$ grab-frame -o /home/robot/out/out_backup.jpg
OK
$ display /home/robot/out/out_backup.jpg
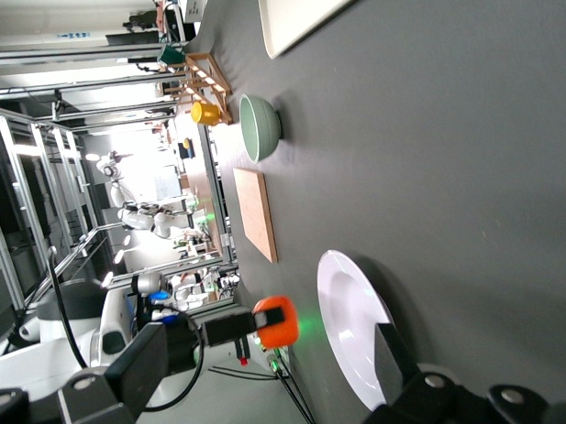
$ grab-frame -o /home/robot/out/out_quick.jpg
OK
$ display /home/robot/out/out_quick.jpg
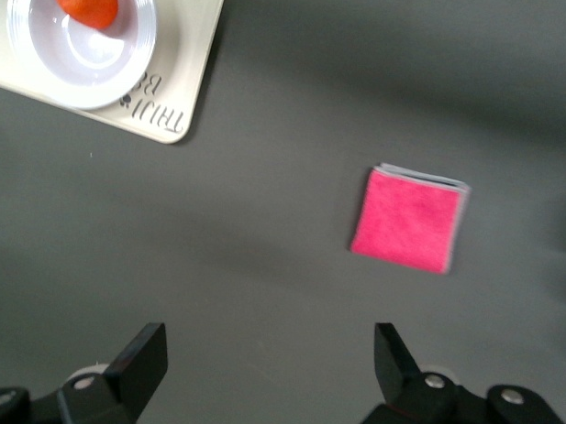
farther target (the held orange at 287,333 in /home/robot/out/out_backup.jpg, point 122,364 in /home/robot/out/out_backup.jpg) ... The held orange at 287,333 in /home/robot/out/out_backup.jpg.
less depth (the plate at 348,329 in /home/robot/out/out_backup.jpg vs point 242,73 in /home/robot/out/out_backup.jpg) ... The plate at 348,329 in /home/robot/out/out_backup.jpg.
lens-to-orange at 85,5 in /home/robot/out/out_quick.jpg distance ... 45 cm.
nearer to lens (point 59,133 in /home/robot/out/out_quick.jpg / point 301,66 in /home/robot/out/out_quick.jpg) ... Point 301,66 in /home/robot/out/out_quick.jpg.
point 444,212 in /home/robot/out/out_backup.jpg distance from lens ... 31 cm.
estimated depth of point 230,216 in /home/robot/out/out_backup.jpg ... 158 cm.
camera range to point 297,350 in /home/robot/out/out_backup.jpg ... 93 cm.
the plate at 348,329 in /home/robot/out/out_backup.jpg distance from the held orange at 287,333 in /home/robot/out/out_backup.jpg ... 10 cm.
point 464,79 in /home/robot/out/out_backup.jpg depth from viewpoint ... 26 cm.
